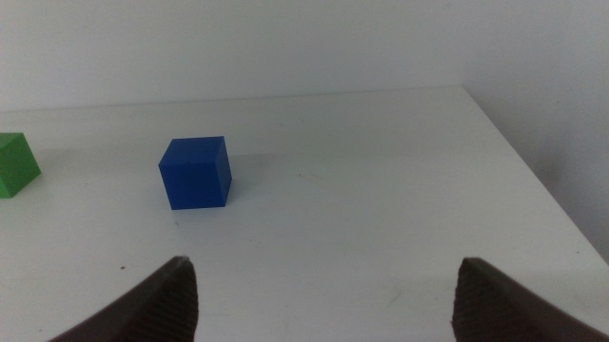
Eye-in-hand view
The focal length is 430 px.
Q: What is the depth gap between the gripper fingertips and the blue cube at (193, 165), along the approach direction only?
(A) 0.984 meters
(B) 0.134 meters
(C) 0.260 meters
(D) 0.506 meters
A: (C) 0.260 meters
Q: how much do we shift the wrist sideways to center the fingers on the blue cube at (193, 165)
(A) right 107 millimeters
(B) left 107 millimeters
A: (B) left 107 millimeters
